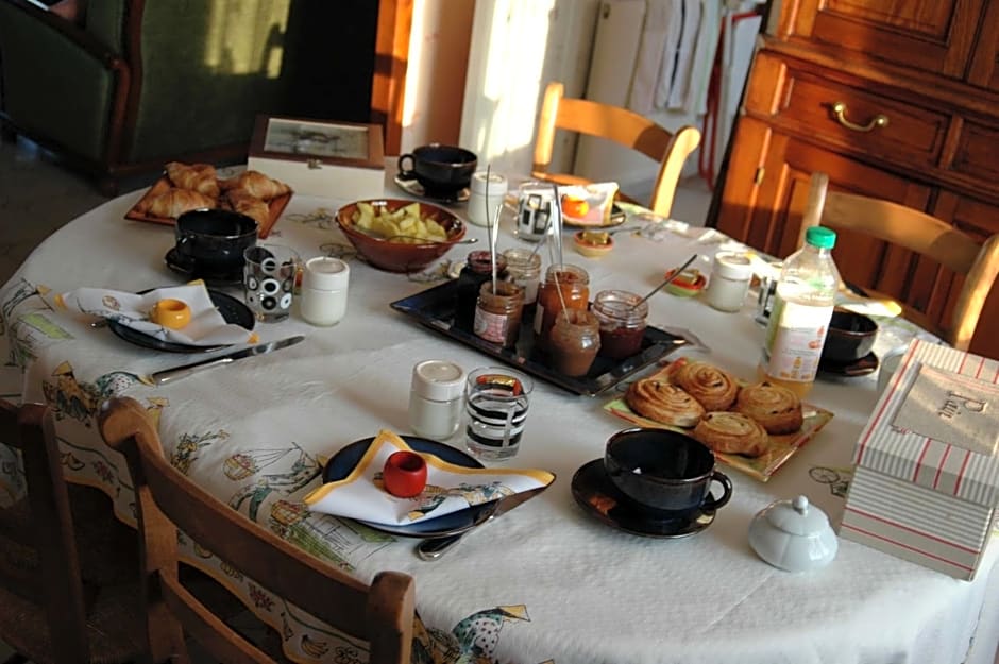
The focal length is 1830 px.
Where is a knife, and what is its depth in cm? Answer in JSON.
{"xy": [221, 360], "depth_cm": 213.8}
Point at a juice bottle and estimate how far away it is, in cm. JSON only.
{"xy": [800, 313], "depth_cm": 217.7}
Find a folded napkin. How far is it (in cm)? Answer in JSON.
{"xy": [432, 498], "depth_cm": 191.0}
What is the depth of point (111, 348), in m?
2.130
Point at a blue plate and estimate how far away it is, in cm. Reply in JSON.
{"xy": [419, 527], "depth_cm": 187.4}
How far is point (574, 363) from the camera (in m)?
2.183
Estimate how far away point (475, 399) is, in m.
2.025
